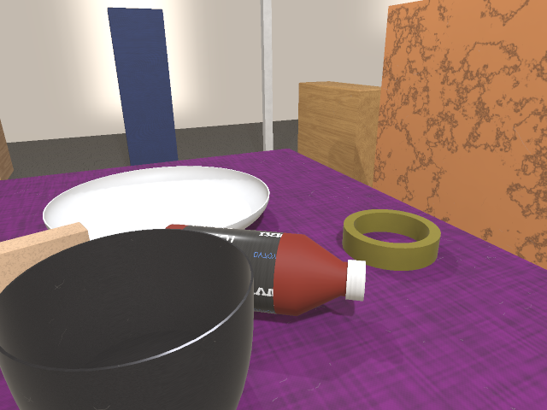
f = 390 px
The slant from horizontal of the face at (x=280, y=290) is 82°.
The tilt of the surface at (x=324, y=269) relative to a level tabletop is 51°.
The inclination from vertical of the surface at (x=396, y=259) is 0°.
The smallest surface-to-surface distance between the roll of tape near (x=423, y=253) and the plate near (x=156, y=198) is 9.0 centimetres.
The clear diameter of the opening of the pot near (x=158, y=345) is 12.6 centimetres.
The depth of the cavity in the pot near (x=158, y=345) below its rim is 7.8 centimetres.
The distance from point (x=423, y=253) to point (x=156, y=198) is 35.0 centimetres.
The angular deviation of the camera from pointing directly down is 69°.
